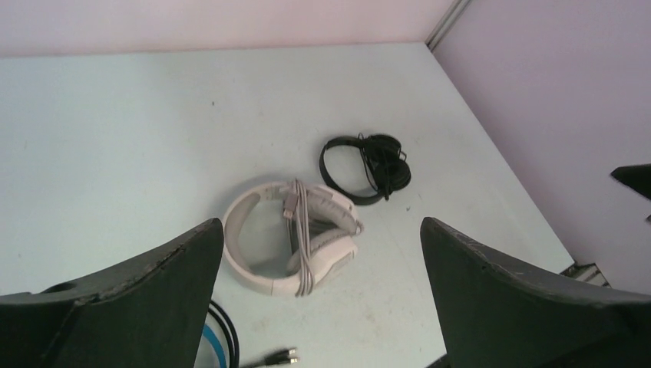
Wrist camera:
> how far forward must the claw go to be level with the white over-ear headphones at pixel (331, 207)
20.1 cm
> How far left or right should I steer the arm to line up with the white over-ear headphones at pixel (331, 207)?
0.8 cm right
